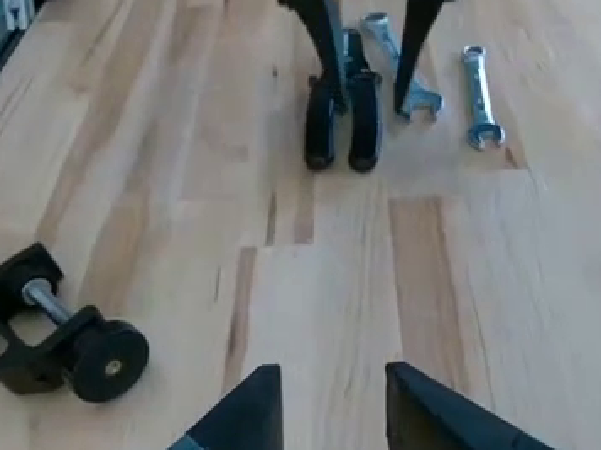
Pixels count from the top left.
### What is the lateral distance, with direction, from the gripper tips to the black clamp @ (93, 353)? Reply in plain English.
The left-right offset of the black clamp @ (93, 353) with respect to the end effector is 9.7 centimeters left.

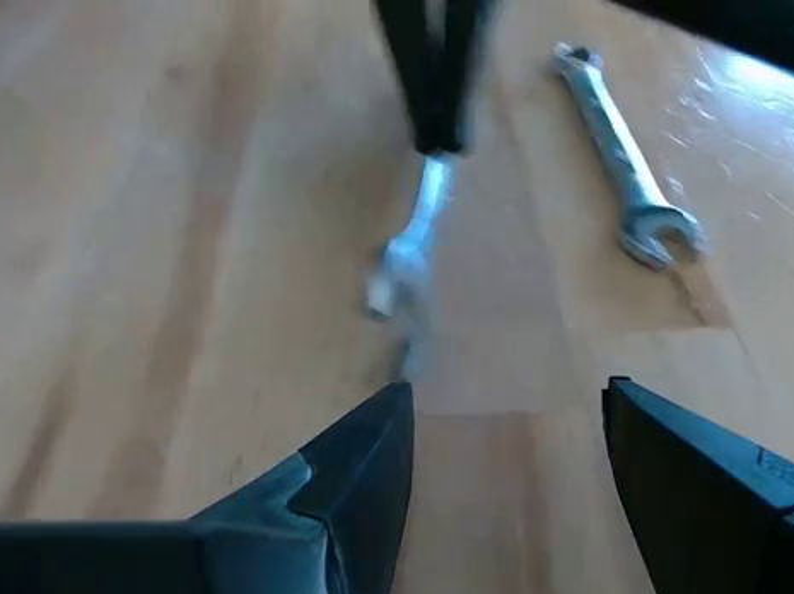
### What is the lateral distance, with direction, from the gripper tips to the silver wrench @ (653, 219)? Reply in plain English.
The left-right offset of the silver wrench @ (653, 219) with respect to the end effector is 4.4 centimeters right.

